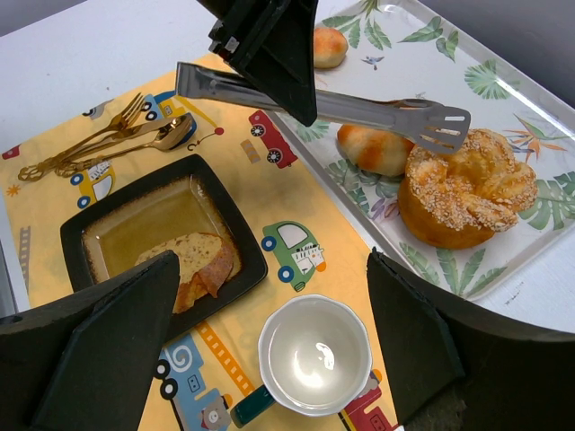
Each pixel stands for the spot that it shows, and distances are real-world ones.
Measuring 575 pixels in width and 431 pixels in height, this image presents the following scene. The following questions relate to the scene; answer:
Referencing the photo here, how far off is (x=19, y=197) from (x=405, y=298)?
546 mm

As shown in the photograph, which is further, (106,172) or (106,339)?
(106,172)

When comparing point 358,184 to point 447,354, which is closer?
point 447,354

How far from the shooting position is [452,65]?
50.5 centimetres

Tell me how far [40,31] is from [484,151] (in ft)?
2.473

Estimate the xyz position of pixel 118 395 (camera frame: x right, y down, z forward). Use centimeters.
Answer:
(-4.6, 4.7, 9.4)

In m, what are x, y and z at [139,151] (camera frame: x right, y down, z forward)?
(-0.206, -0.097, 0.488)

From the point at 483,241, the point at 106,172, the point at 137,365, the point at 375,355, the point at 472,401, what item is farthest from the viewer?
the point at 106,172

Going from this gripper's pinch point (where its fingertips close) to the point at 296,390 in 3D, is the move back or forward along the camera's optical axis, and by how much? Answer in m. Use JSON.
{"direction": "forward", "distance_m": 0.104}

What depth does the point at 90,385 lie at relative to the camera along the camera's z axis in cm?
8.1

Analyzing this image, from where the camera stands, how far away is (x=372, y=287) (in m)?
0.143

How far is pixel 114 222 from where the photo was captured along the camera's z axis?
429 millimetres

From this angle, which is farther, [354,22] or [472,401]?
[354,22]

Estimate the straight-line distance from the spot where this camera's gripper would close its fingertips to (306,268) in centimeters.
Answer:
25.1

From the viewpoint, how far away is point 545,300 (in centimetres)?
36.1

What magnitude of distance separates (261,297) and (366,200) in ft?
0.550

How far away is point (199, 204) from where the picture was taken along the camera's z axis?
43.3 cm

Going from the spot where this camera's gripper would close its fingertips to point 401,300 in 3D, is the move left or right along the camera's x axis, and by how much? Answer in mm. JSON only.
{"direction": "right", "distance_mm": 41}

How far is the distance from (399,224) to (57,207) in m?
0.435

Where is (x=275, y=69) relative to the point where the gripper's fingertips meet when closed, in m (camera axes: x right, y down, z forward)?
(-0.003, -0.128, 0.108)

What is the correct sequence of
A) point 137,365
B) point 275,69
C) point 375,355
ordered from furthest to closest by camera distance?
point 375,355, point 275,69, point 137,365

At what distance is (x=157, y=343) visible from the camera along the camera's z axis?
0.123m

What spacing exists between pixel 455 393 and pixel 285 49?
24.3 cm

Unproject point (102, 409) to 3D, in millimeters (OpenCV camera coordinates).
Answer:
(-46, 47, 87)

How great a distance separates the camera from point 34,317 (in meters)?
0.077

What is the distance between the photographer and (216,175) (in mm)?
432

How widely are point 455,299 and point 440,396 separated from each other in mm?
26
